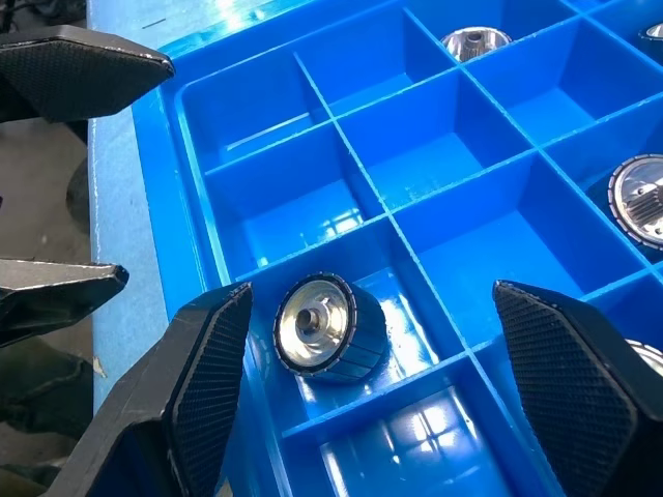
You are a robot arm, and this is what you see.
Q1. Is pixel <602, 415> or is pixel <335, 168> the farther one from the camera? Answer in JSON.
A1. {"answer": "pixel <335, 168>"}

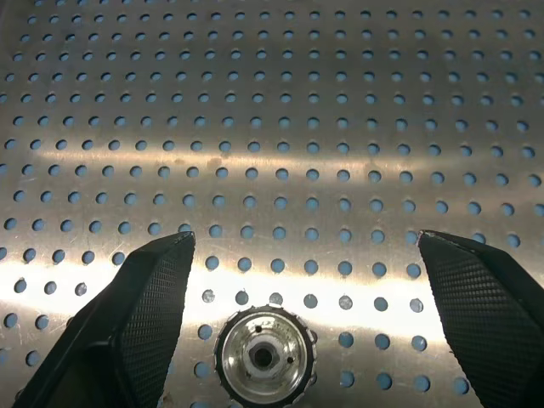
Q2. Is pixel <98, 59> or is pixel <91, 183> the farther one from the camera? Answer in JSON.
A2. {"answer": "pixel <98, 59>"}

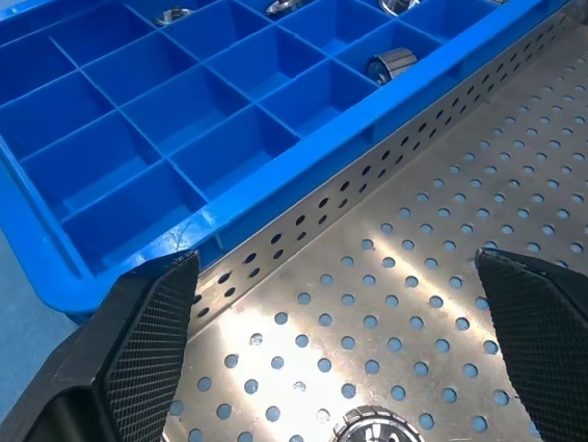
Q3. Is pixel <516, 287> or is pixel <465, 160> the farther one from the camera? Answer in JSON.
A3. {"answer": "pixel <465, 160>"}

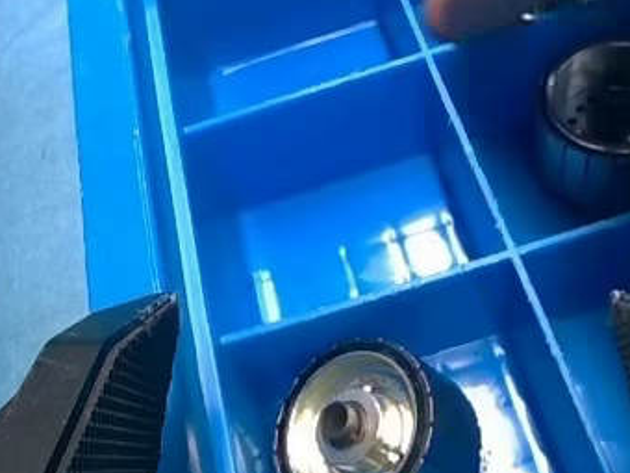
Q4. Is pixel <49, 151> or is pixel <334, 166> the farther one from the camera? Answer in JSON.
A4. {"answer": "pixel <49, 151>"}

